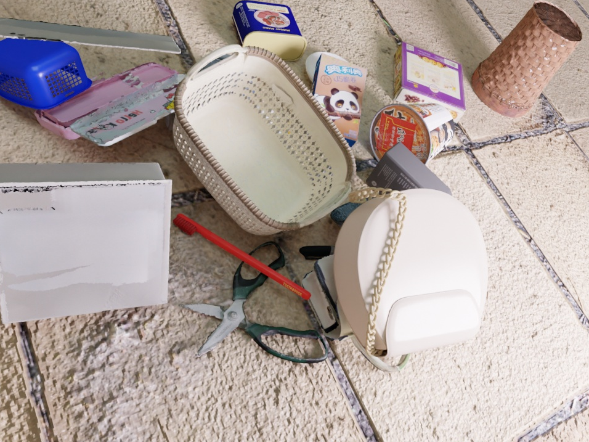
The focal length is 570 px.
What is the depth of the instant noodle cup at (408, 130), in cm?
99.6
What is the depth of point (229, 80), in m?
0.86
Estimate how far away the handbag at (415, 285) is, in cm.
73.6
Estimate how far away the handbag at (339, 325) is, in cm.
77.9
